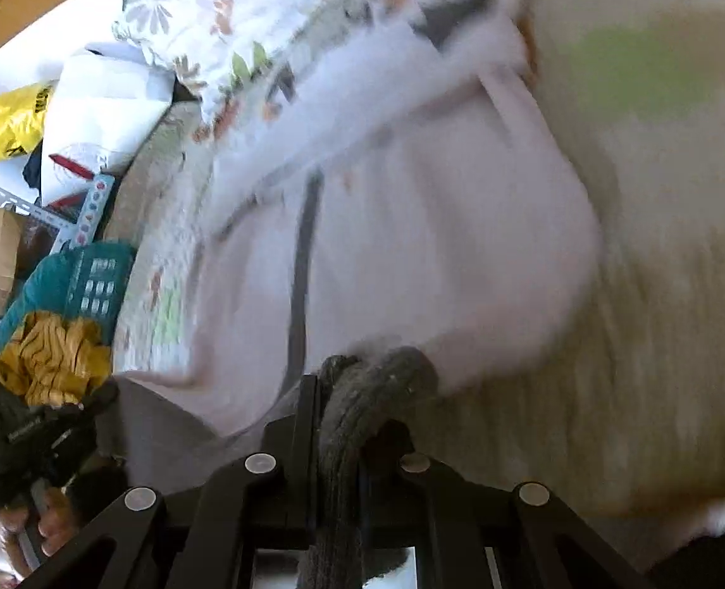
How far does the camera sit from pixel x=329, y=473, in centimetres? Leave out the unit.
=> 8.5
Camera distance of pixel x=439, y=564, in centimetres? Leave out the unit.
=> 5.2
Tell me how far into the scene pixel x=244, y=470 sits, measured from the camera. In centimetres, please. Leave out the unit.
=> 7.5
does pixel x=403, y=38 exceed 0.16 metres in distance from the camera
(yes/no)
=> Yes.
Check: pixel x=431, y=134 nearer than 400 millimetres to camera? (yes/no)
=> Yes.
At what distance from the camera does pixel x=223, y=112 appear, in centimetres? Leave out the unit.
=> 64.4
